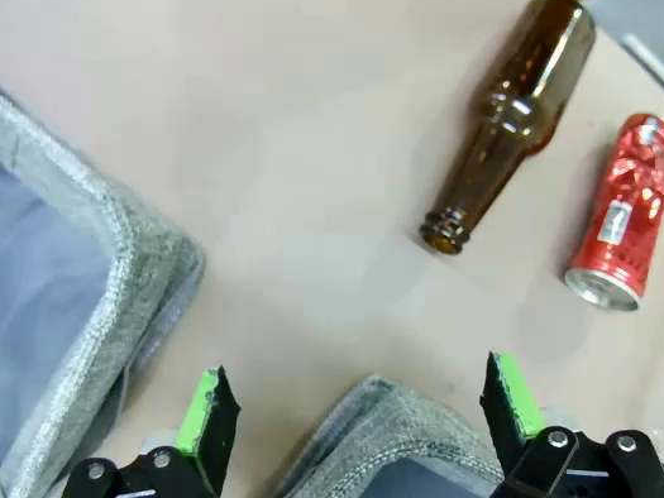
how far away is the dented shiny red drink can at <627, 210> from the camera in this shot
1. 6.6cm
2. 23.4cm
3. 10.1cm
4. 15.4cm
2.
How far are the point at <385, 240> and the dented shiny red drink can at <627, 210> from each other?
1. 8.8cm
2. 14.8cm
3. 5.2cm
2.
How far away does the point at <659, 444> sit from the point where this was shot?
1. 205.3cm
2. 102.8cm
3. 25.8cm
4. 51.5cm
3.
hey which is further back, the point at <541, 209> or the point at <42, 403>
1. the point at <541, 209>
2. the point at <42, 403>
1.
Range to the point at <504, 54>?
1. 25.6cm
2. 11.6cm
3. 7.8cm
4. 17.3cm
1.
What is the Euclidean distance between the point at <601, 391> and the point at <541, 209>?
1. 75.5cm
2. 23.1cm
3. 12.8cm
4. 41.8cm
3.
